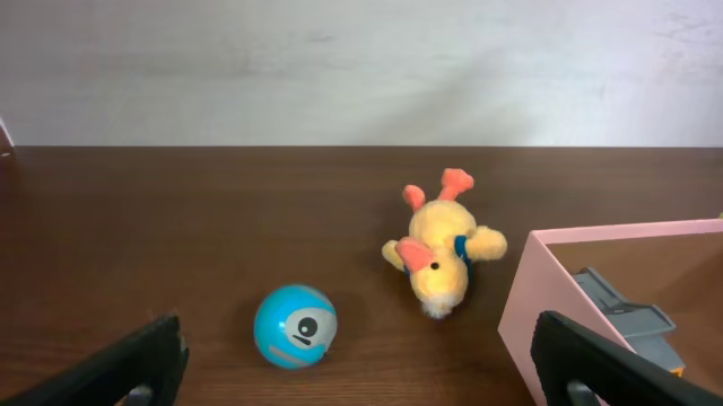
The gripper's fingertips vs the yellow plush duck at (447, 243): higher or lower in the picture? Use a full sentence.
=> In the picture, the gripper's fingertips appear lower than the yellow plush duck at (447, 243).
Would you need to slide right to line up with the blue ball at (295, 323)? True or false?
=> False.
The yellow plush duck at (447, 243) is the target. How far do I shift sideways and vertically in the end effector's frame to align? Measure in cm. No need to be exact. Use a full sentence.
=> To center the yellow plush duck at (447, 243) on the tool axis, the gripper moves 8 centimetres to the right and 10 centimetres down.
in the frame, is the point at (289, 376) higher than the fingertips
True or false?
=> False.
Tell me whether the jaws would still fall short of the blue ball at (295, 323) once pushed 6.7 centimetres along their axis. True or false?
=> True.
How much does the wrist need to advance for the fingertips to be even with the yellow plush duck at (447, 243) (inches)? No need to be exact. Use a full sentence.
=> The along-axis distance from the fingertips to the yellow plush duck at (447, 243) works out to 8 inches.
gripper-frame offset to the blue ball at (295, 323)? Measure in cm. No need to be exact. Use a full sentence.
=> In the gripper's frame, the offset from the fingertips to the blue ball at (295, 323) is 4 centimetres to the left, 10 centimetres down and 11 centimetres forward.
